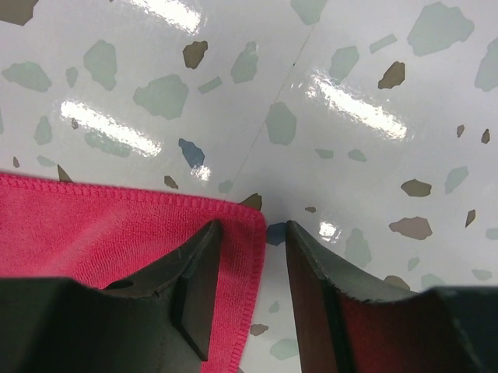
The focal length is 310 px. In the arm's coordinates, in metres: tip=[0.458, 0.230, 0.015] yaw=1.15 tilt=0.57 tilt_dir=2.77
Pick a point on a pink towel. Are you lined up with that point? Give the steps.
Pink towel: pixel (94, 235)
Going straight down, the gripper lands at: (252, 226)
Error right in the image: about -0.080 m
Error up in the image: about -0.005 m
Image right, in the arm's axes = (cos(yaw), sin(yaw)) = (cos(1.15), sin(1.15)) = (0.408, 0.913)
Image up, in the arm's axes = (-sin(yaw), cos(yaw)) = (-0.913, 0.408)
Move = error right * image right + error up * image up = -0.080 * (0.408, 0.913) + (-0.005) * (-0.913, 0.408) = (-0.028, -0.075) m
Target = tip + move = (0.458, 0.230) + (-0.028, -0.075) = (0.430, 0.155) m
Distance to move = sqrt((-0.028)^2 + (-0.075)^2) = 0.080 m
Lined up (within 0.02 m)? 0.080 >= 0.02, so no
